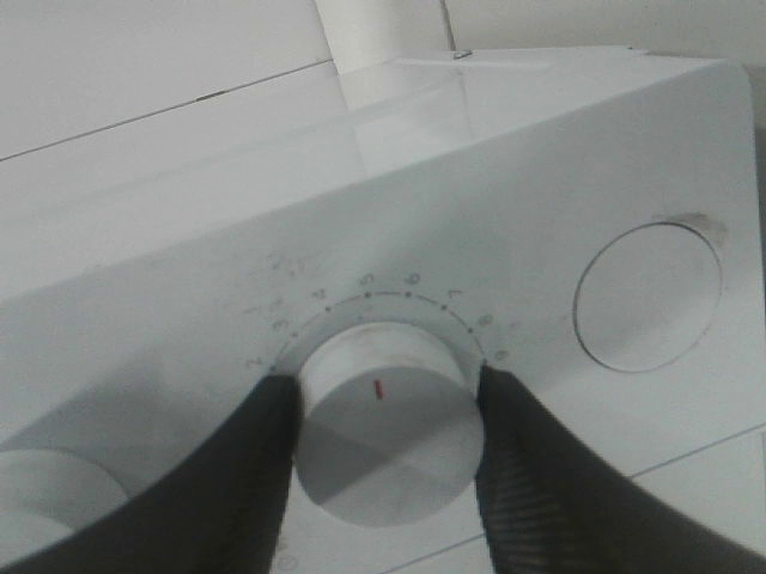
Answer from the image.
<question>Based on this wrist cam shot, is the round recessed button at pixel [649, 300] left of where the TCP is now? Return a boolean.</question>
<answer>false</answer>
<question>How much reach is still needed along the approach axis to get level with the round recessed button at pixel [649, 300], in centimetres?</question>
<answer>1.8</answer>
